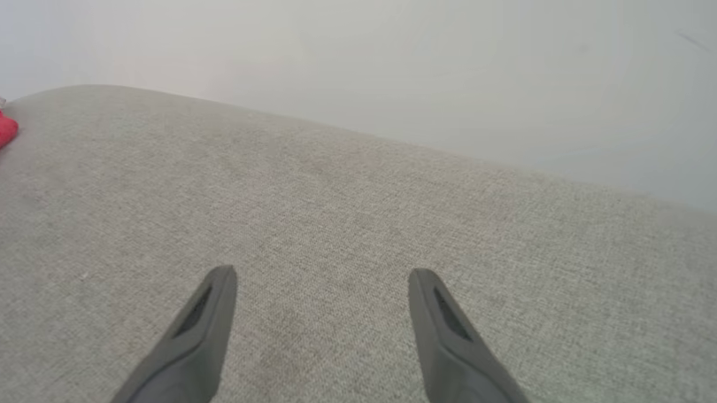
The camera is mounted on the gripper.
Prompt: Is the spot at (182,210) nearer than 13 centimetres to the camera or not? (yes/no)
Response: No

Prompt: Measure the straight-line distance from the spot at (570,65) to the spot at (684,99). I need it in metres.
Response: Around 0.088 metres.

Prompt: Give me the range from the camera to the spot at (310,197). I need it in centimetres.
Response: Around 24.3 centimetres.

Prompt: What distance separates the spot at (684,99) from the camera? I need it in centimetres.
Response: Estimated at 36.4 centimetres.

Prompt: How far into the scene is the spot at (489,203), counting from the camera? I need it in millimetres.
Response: 237 millimetres from the camera.

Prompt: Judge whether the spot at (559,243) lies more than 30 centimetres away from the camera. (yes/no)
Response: No

